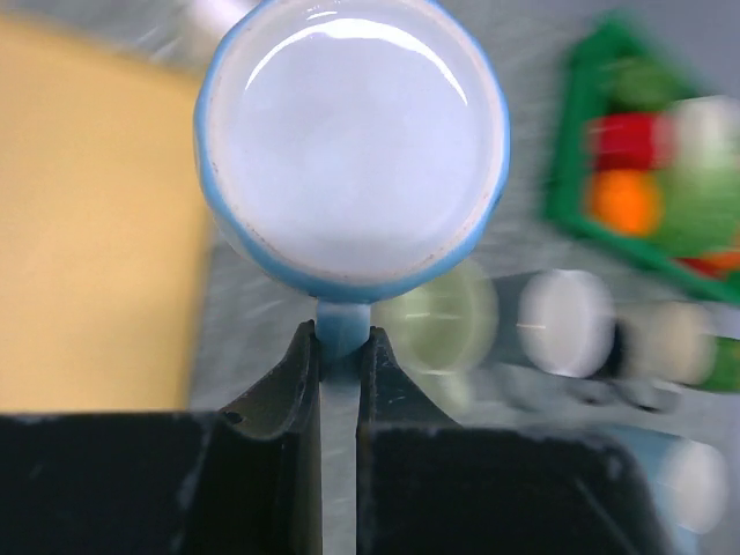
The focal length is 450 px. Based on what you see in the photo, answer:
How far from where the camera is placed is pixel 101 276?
0.993 ft

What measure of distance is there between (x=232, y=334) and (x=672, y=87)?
52.8cm

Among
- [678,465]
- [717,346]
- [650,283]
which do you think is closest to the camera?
[678,465]

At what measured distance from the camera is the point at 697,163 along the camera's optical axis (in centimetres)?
48.0

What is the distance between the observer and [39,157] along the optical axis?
0.949 feet

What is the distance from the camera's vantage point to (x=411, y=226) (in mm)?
107

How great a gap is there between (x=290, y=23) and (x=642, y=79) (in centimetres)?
52.6

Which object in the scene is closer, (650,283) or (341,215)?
(341,215)

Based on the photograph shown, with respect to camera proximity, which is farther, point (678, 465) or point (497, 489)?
point (678, 465)

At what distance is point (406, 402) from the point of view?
0.083 metres

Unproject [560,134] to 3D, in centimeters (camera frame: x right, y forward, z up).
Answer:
(21.5, 50.3, 16.3)

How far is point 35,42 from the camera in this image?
0.952 ft

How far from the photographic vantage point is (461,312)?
14.40 inches

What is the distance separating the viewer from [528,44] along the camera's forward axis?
1.623 feet

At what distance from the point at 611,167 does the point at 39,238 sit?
1.730 feet

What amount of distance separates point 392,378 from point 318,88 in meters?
0.067

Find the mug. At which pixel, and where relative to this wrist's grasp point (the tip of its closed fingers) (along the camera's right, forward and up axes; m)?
[353, 139], offset (0.002, -0.045, 0.050)

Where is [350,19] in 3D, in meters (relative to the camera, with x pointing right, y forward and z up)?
(-0.004, 0.104, 0.061)
